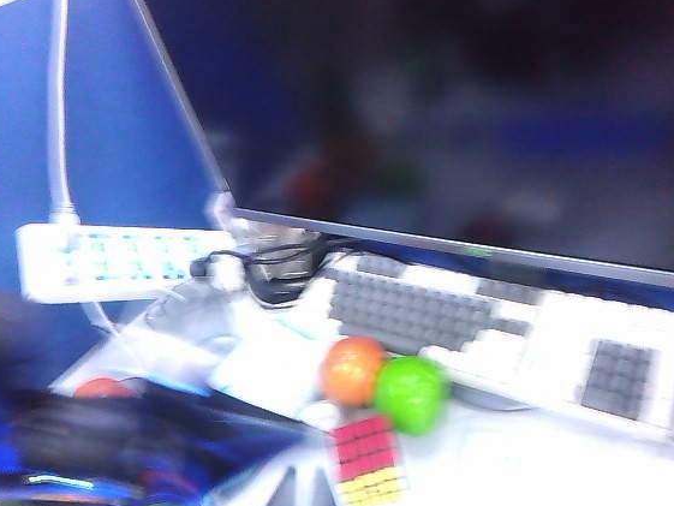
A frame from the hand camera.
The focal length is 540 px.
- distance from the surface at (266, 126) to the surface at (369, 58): 15.2 centimeters
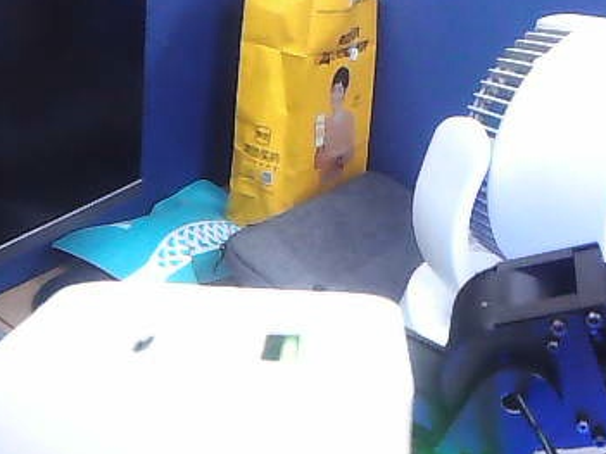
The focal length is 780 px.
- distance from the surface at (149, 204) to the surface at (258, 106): 16.7 centimeters
